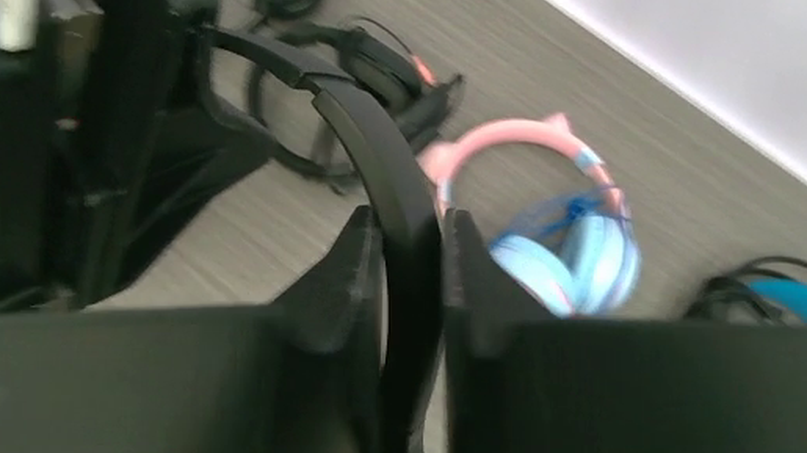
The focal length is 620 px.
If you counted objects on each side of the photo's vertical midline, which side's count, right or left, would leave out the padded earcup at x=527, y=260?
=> left
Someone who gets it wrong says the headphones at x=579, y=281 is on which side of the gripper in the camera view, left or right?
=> left
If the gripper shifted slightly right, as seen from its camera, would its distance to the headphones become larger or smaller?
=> smaller
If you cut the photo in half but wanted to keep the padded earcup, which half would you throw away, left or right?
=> left
